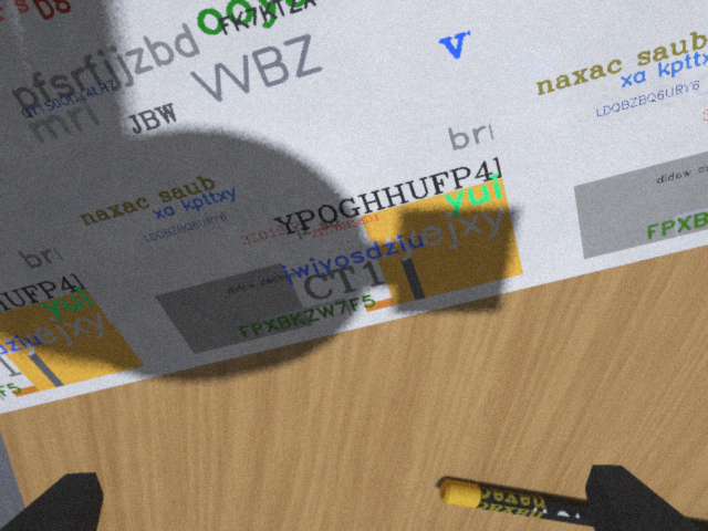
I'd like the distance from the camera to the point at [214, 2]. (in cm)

12.9 centimeters

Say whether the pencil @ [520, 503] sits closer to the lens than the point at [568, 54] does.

no

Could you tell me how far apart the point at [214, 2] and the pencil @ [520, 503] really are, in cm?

17.9 centimeters

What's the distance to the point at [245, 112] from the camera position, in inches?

5.7 inches

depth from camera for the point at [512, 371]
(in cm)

19.7 centimeters

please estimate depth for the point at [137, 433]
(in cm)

21.2 centimeters

